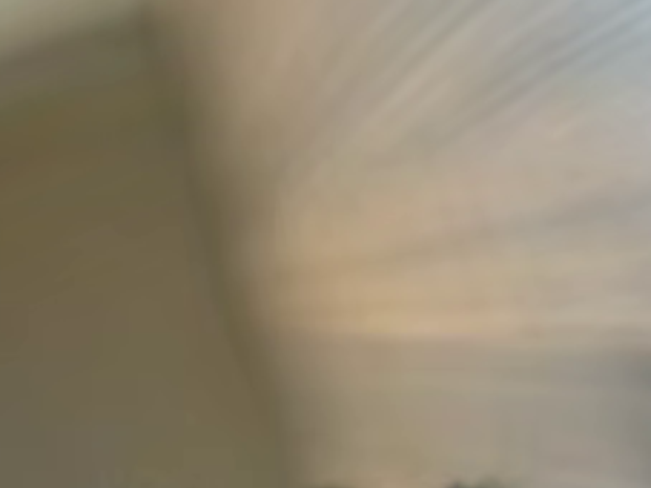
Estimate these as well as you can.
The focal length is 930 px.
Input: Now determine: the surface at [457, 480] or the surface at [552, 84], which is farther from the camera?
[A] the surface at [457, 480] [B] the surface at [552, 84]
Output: A
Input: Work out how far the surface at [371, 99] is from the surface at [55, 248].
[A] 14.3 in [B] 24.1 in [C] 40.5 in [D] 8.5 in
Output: B
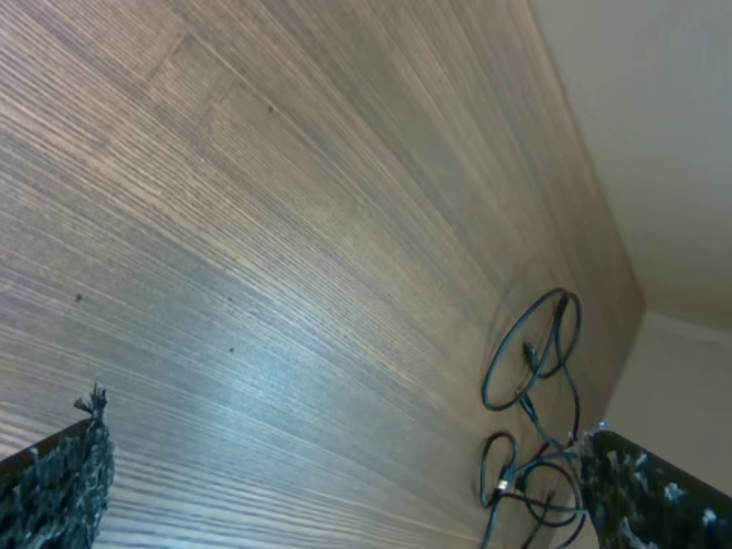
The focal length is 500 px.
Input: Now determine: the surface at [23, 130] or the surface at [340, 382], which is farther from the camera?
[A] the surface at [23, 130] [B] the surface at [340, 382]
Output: B
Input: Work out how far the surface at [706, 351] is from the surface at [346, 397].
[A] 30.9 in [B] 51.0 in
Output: A
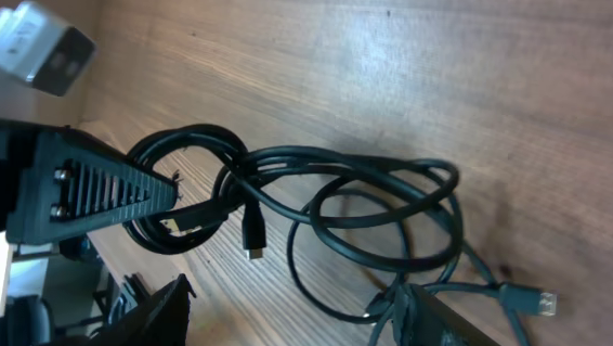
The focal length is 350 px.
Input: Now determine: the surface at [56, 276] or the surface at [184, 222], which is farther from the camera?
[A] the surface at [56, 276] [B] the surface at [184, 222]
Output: A
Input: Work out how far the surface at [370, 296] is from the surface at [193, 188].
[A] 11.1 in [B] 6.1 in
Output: A
